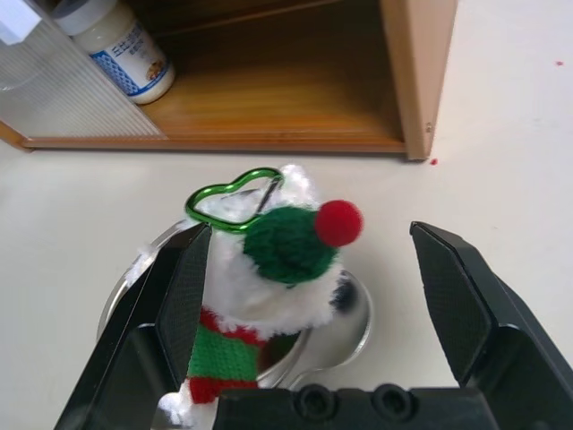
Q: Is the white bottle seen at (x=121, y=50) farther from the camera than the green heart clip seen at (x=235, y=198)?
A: Yes
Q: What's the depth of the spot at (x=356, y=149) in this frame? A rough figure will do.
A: Depth: 24 cm.
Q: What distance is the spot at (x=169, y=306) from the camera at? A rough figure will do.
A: Around 7 cm.
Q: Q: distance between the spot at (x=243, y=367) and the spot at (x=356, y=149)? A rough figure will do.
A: About 16 cm apart.
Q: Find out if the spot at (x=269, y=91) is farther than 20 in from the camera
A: No
